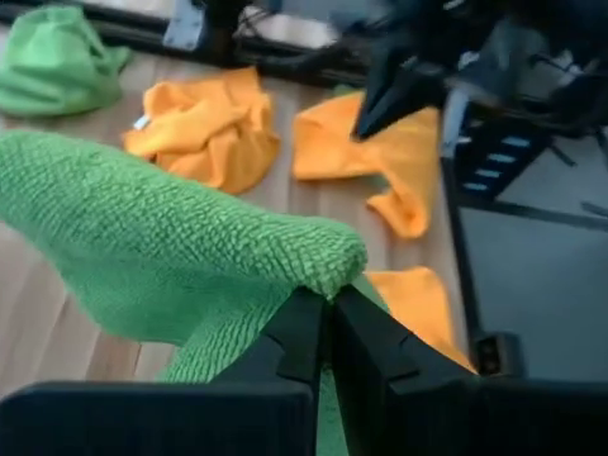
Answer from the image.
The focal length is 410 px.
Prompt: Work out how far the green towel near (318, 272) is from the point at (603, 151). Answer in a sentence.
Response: I get 2779 mm.

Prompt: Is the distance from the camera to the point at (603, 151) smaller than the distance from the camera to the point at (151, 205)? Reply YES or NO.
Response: NO

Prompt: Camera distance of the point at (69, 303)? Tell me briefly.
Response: Somewhere near 411 mm.

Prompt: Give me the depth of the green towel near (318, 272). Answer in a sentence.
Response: The green towel near (318, 272) sits about 99 mm away.

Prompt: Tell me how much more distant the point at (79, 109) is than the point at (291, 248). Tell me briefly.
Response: Estimated 424 mm.

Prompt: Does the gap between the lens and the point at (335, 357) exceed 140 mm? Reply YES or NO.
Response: NO

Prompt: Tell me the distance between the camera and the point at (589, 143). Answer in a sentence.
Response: It's 2313 mm away.

